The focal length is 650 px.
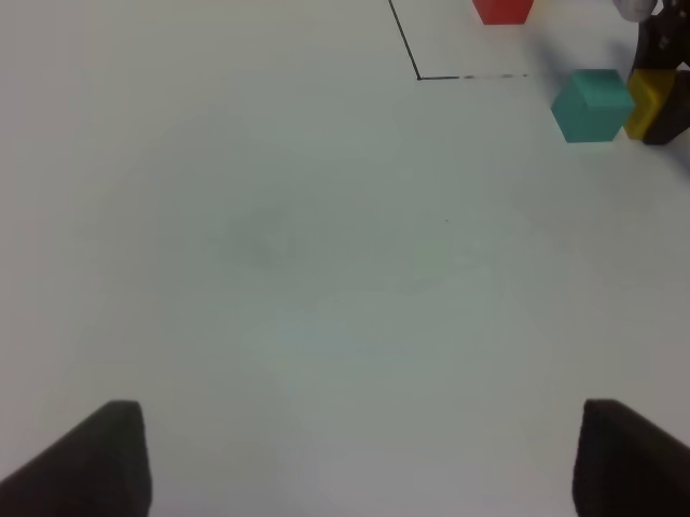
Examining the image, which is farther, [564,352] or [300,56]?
[300,56]

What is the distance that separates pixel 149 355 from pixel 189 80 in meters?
0.211

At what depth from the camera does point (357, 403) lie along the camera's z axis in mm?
338

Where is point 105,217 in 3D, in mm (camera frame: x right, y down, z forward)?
(-143, -27, 383)

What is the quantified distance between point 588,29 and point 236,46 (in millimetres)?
291

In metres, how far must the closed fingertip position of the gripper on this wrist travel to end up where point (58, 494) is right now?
0.055

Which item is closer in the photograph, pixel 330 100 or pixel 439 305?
pixel 439 305

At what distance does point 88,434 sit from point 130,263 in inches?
10.96

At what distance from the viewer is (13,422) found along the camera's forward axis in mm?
309

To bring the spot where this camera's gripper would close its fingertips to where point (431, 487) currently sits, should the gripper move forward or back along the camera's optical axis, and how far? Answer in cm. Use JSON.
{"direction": "forward", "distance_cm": 19.4}

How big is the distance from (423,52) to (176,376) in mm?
315

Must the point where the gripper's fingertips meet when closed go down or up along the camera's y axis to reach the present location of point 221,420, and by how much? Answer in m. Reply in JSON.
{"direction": "down", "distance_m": 0.048}

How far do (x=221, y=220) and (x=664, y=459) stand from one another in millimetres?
326

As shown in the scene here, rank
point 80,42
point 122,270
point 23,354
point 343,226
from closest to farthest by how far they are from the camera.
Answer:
point 23,354, point 122,270, point 343,226, point 80,42

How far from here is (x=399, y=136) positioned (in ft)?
1.486

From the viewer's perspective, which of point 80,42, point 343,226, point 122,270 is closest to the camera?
point 122,270

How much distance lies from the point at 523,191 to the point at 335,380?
19.1 centimetres

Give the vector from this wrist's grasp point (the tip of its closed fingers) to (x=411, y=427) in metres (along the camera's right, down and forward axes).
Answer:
(0.027, 0.054, 0.210)

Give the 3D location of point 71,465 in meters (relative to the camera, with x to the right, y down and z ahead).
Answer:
(-0.040, 0.029, 0.094)

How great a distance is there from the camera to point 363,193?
16.53 inches

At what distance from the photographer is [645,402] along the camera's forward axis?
0.362 meters

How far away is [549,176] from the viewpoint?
45.0 centimetres

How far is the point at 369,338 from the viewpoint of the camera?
360 millimetres

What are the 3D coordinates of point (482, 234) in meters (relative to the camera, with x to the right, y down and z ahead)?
(0.083, -0.018, 0.413)

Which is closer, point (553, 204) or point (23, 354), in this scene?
point (23, 354)

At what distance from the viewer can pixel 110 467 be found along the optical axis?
0.103 meters

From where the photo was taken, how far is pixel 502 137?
1.525 ft
